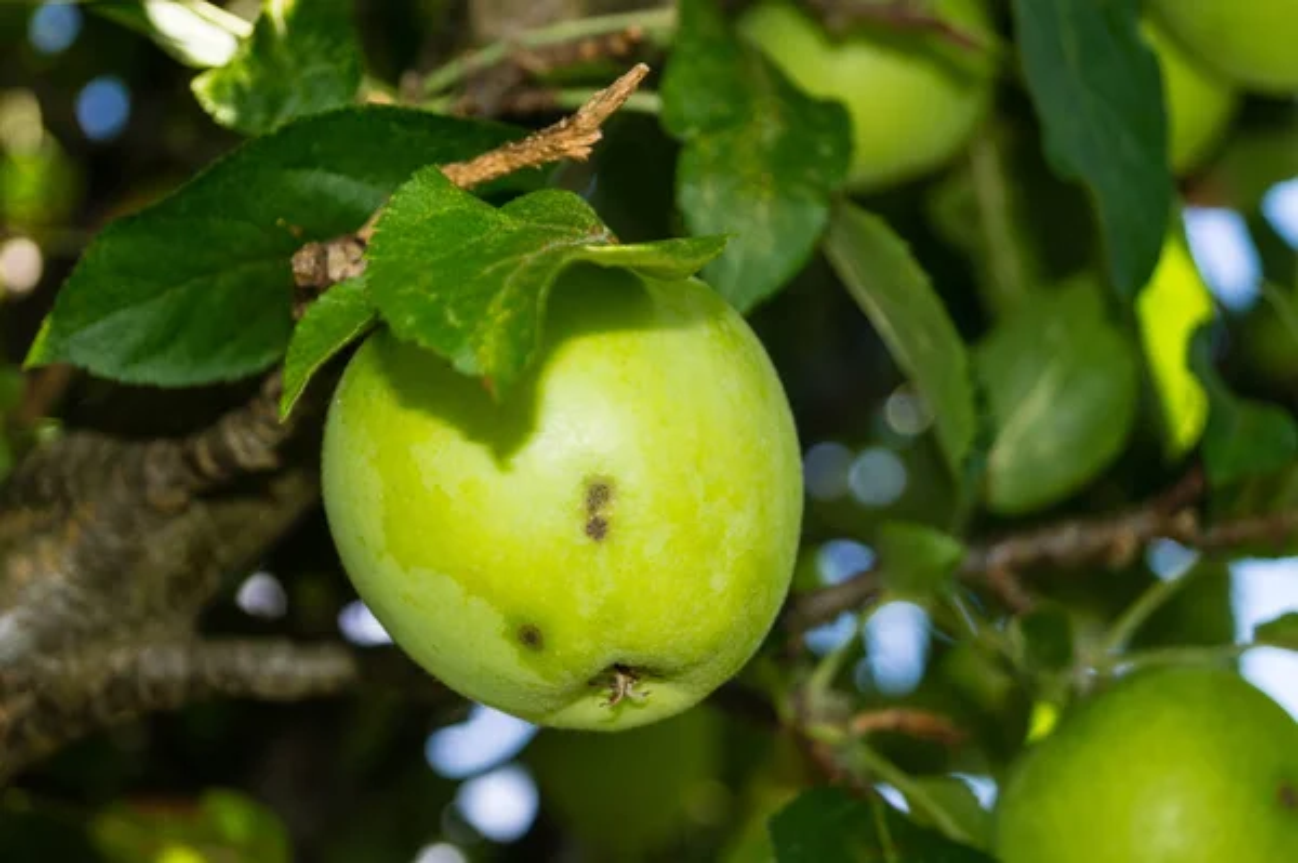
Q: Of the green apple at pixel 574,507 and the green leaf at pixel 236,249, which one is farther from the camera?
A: the green leaf
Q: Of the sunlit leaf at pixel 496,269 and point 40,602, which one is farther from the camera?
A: point 40,602
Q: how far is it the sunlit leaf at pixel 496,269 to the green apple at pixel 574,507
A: 1.4 inches
